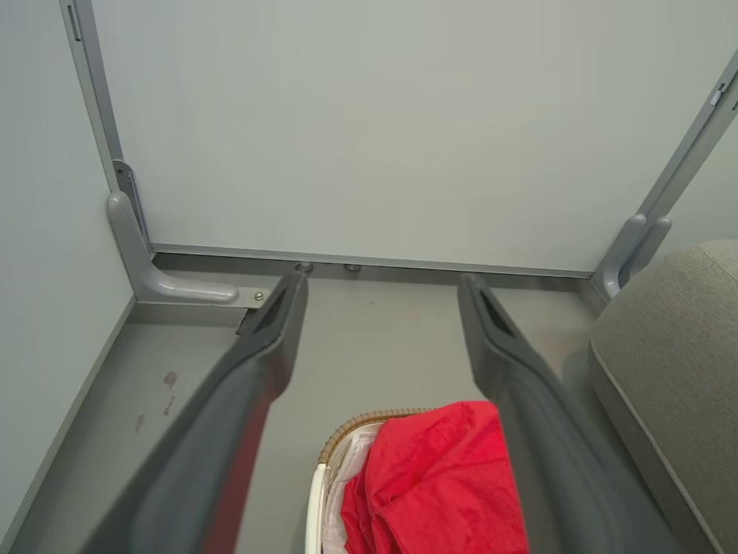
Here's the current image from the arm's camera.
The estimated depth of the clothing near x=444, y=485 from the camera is 35.0 centimeters.
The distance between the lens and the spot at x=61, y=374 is 40.8 centimeters.
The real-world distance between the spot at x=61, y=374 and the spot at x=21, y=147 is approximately 24.4 centimeters.
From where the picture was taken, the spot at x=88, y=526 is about 41.7 centimeters away.
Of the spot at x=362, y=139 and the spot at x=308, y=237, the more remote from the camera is the spot at x=308, y=237.
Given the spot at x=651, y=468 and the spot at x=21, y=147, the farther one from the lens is the spot at x=651, y=468.
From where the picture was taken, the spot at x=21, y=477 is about 35.2 centimeters away.
